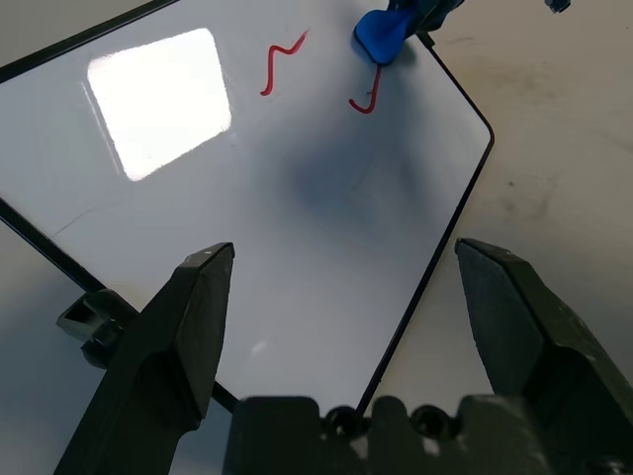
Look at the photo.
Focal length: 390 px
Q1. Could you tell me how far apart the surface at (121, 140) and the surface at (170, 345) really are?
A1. 12.3 cm.

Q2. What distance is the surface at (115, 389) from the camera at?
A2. 6.6 cm.

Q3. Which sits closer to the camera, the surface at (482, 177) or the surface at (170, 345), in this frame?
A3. The surface at (170, 345).

